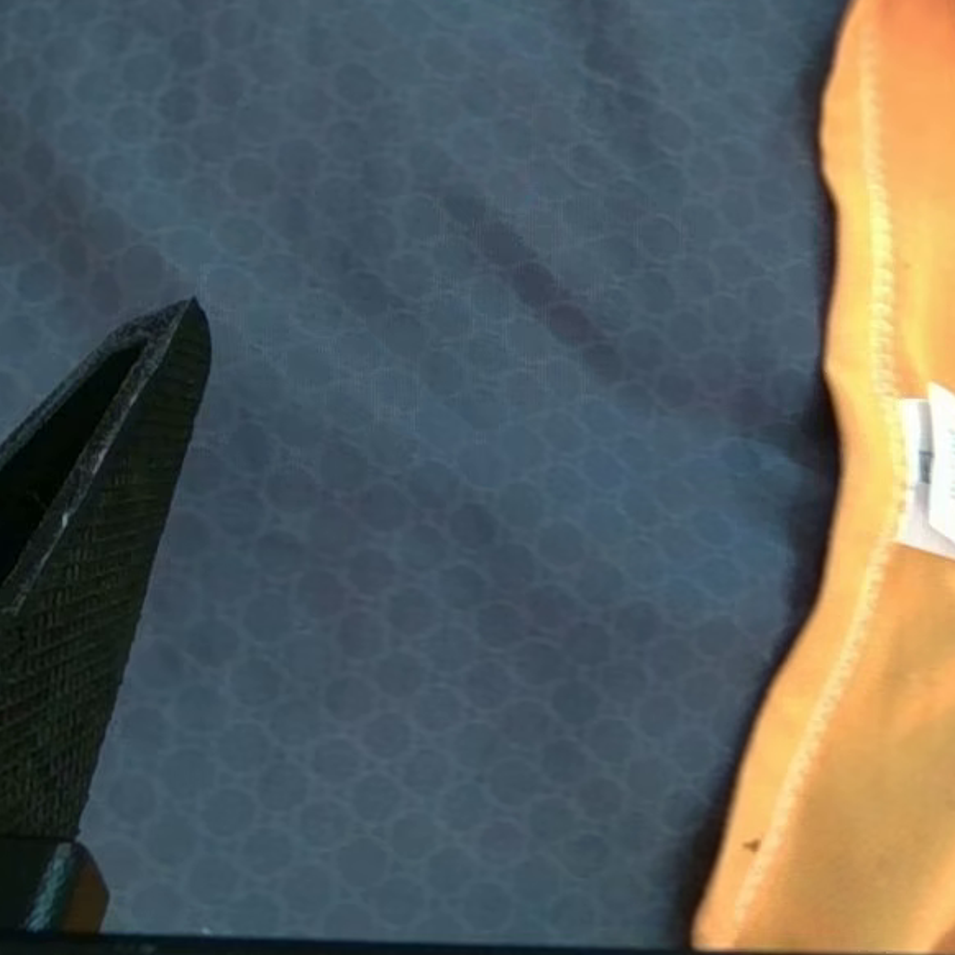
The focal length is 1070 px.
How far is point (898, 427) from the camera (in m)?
0.17
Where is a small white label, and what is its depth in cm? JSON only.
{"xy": [937, 417], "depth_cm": 17.1}
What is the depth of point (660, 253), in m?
0.18
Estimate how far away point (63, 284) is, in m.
0.16
